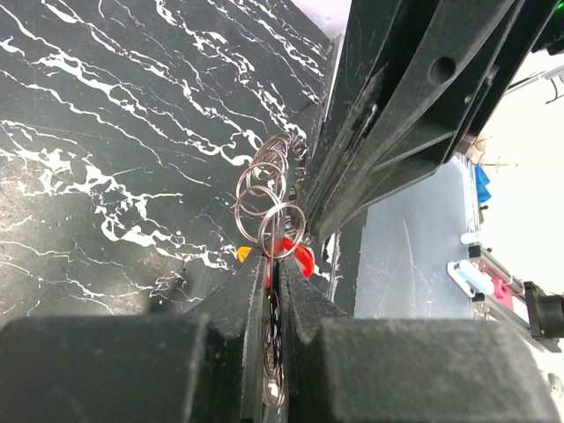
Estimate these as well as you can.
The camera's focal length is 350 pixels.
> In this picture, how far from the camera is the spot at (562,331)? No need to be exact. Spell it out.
eighty-six centimetres
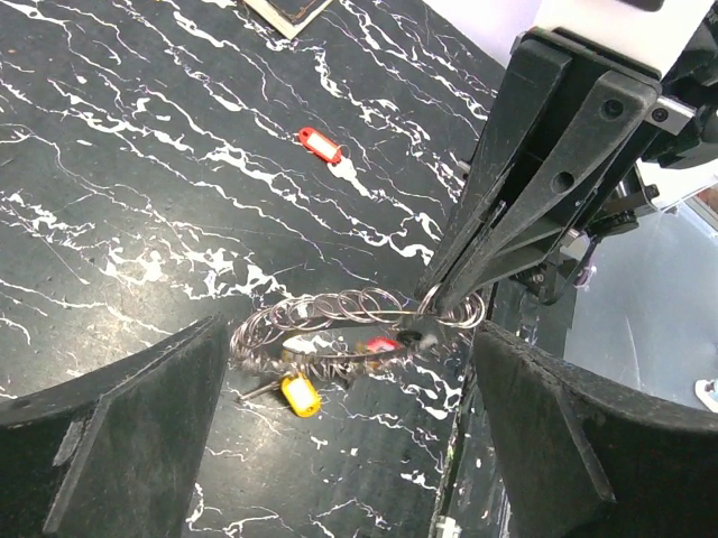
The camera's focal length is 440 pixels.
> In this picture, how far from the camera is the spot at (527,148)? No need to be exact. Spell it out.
twenty-one centimetres
